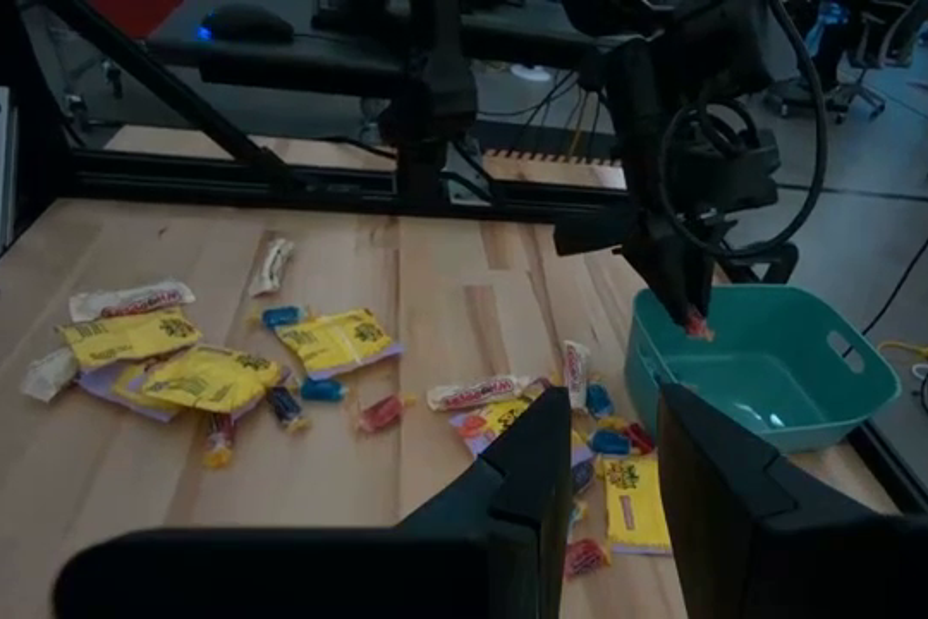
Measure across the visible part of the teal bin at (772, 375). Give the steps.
True size ≈ 22.0 cm
Opposite edges: (627, 349), (898, 382)
Size in pixels = √((898 - 627)² + (382 - 349)²) = 273 px
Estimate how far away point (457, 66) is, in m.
0.562
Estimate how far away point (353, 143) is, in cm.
75.0
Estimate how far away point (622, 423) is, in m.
0.455
